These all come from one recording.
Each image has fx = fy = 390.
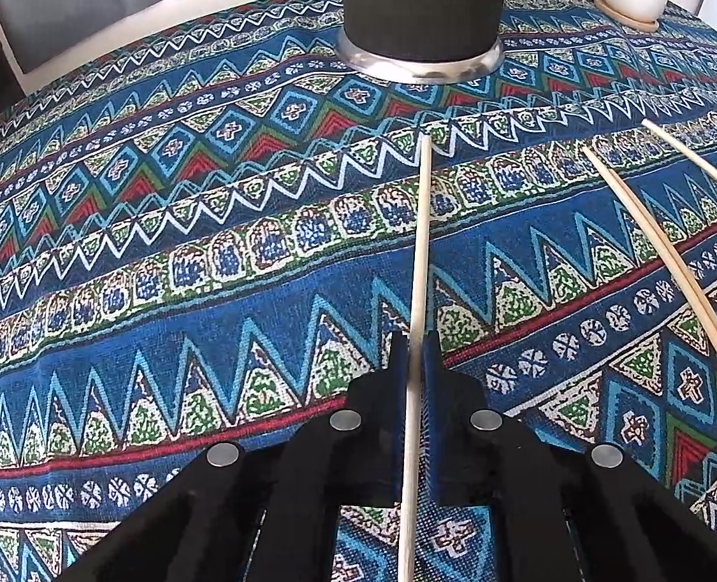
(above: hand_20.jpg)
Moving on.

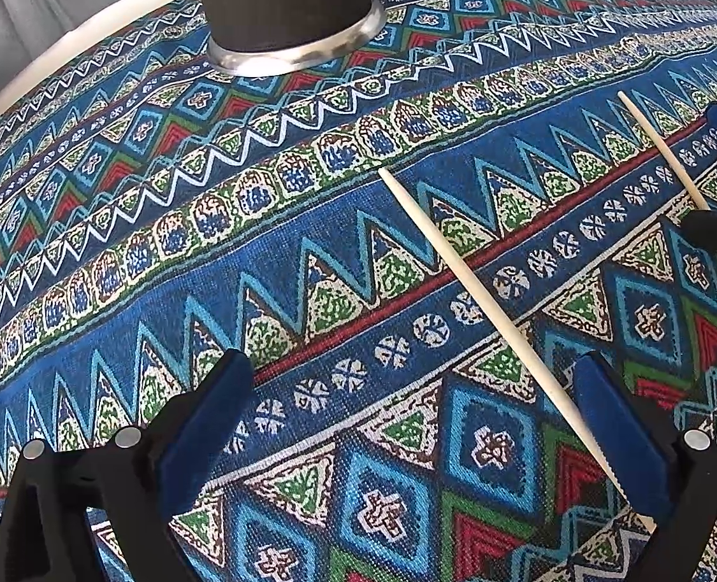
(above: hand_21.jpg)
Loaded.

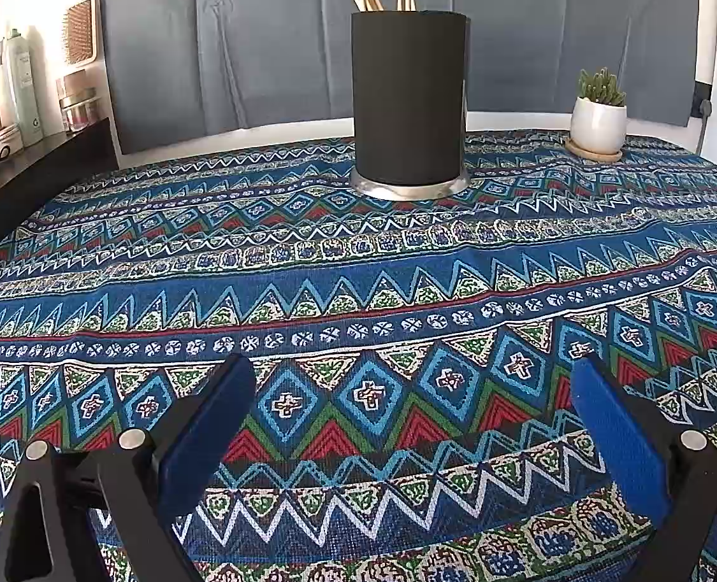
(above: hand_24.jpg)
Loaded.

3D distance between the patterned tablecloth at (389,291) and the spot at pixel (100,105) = 0.635 metres
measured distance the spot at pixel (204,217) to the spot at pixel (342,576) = 0.308 metres
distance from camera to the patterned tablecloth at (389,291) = 0.233 metres
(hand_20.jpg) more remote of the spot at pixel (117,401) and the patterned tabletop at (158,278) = The patterned tabletop at (158,278)
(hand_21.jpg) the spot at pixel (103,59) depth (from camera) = 0.240 metres
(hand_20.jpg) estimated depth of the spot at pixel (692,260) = 0.139 metres
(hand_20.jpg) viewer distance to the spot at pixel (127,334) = 0.143 metres
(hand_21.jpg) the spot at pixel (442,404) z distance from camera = 0.112 metres
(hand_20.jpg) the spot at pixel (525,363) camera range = 0.128 metres
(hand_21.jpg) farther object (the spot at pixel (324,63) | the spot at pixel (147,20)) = The spot at pixel (147,20)
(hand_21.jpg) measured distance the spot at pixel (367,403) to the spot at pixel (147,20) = 0.364 metres
